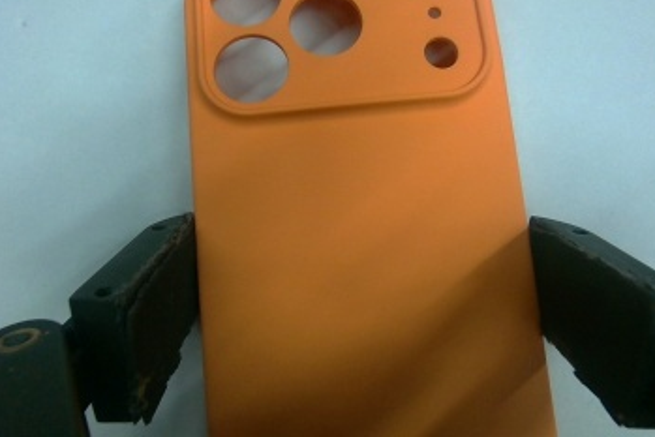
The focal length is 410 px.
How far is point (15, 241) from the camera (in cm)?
10.6
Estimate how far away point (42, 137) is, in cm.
10.9
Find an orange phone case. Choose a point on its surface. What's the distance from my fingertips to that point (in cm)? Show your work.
Where the fingertips would meet: pixel (361, 239), depth ≈ 11.4 cm
Orange phone case: pixel (372, 338), depth ≈ 7.9 cm
Ahead = object depth - fingertip depth = 7.9 - 11.4 = -3.5 cm
Right of the fingertips ≈ -0.1 cm
Down from the fingertips ≈ 1.7 cm
Distance = √(ahead² + right² + down²) = √((-3.5)² + (-0.1)² + 1.7²) = 3.9 cm
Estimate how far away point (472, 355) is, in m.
0.079
